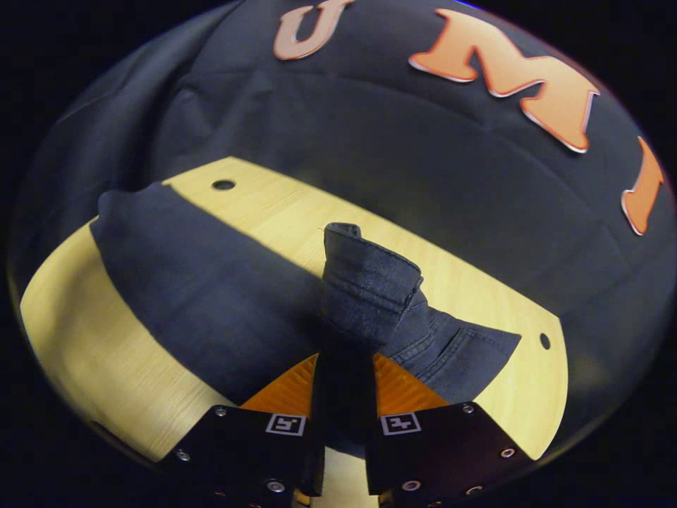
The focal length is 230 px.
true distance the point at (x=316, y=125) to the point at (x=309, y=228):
25.9 centimeters
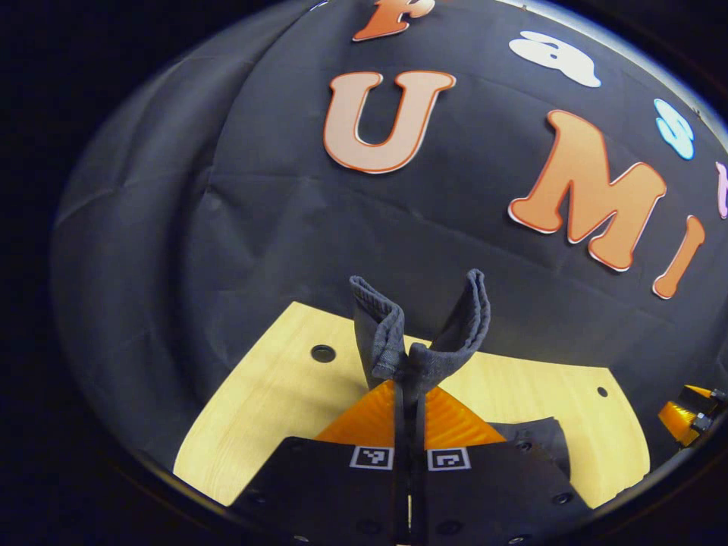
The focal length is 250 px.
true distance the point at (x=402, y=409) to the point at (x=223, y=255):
81.4 centimeters
